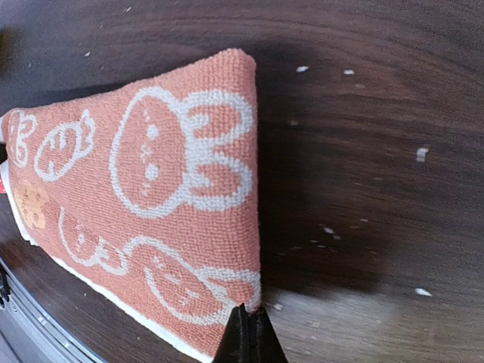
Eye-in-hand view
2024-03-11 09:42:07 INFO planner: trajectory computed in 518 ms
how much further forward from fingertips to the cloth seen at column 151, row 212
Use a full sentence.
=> The axial distance from the jaws to the cloth seen at column 151, row 212 is 0.036m.
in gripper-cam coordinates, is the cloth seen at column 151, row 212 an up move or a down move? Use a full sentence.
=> From the wrist cam's viewpoint, getting the tool on the cloth seen at column 151, row 212 means going up.
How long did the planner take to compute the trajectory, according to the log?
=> 518 ms
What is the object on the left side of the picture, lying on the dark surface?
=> It is a pinkish-orange cloth with white outlined animal faces on it.
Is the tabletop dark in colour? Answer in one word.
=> Yes
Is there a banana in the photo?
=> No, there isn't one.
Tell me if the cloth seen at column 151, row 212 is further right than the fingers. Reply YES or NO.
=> NO.
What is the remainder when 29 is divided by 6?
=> The remainder is 5, because 6 times 4 is 24 and 29 minus 24 is 5.
